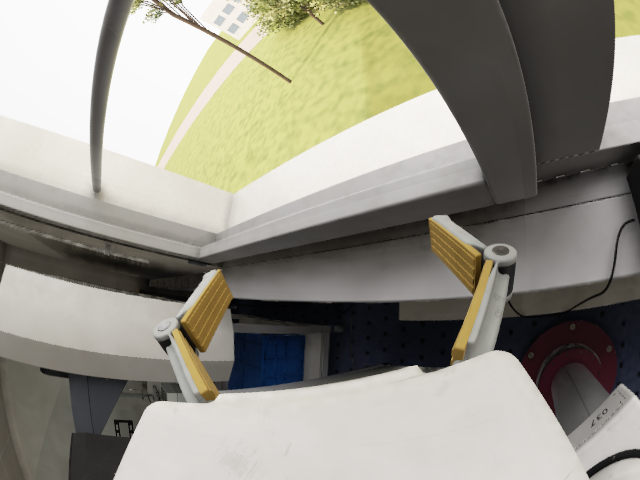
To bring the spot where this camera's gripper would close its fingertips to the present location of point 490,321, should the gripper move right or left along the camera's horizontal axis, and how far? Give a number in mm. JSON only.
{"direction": "right", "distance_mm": 58}

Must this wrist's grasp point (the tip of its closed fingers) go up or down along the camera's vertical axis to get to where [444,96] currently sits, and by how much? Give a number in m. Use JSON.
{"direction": "up", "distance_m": 0.109}

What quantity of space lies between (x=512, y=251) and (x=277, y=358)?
1.429m

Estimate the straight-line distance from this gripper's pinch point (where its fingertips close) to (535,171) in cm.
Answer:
24.0

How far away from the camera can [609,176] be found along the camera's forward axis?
195mm

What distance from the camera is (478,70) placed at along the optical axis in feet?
0.376

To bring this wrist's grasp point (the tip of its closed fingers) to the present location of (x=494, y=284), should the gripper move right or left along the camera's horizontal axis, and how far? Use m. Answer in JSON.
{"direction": "right", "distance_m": 0.068}

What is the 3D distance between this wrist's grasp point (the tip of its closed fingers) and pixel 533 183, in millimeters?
256

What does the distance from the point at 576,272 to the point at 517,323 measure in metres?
0.895

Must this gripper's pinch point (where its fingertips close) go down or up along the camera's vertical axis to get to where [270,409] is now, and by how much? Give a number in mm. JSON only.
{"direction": "down", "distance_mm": 23}

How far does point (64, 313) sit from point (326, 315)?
1.460m

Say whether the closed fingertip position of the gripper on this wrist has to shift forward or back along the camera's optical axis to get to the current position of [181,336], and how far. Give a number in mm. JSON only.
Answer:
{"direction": "back", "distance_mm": 61}

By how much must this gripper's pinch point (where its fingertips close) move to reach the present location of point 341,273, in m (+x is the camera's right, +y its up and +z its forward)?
(0.039, -0.053, 0.347)

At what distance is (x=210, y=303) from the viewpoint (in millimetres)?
149

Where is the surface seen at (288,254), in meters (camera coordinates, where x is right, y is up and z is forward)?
(-0.079, -0.036, 0.655)

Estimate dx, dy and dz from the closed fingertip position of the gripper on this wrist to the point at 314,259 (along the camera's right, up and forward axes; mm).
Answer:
(-16, -30, 412)

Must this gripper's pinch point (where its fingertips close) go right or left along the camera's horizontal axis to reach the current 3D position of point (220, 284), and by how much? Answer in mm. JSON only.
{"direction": "left", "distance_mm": 71}

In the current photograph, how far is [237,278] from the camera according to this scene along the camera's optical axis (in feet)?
2.700

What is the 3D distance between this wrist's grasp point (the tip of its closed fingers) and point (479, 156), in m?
0.170

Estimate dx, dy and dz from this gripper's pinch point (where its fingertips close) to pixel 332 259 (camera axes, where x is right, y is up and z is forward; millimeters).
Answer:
(23, -27, 373)
